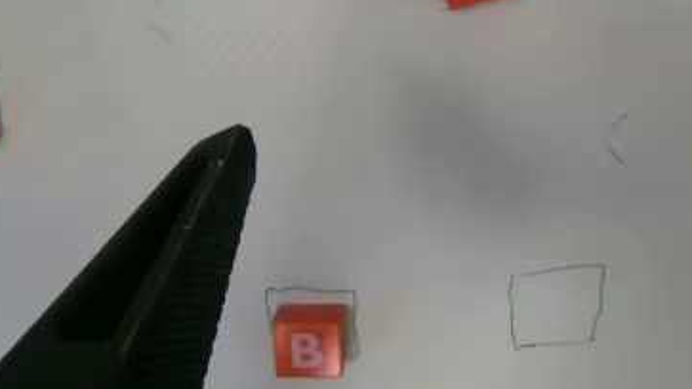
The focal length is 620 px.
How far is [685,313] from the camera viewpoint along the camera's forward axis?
0.267 meters

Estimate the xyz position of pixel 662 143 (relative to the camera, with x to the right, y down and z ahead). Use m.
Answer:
(0.131, -0.021, 0.238)

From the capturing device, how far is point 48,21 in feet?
0.809

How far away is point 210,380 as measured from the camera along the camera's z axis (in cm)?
30.3

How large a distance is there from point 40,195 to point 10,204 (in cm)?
1.4

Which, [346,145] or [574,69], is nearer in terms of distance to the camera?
[574,69]

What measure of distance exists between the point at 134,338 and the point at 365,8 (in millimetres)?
178

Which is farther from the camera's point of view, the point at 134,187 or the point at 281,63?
the point at 134,187

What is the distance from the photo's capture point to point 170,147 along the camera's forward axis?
26.1cm

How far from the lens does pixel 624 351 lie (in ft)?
0.910

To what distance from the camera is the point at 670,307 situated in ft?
0.875

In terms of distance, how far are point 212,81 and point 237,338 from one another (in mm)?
119

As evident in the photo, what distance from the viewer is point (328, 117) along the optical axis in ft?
0.817

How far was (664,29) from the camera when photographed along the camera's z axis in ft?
0.727

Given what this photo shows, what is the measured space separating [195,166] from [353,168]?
0.485 ft

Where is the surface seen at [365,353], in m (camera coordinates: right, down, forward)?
(0.010, 0.074, 0.290)

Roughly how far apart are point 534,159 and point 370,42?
0.082m

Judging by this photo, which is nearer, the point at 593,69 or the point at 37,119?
the point at 593,69

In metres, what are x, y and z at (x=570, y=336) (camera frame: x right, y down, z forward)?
(0.105, 0.066, 0.277)

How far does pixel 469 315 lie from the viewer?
0.278m

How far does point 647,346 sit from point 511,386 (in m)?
0.067
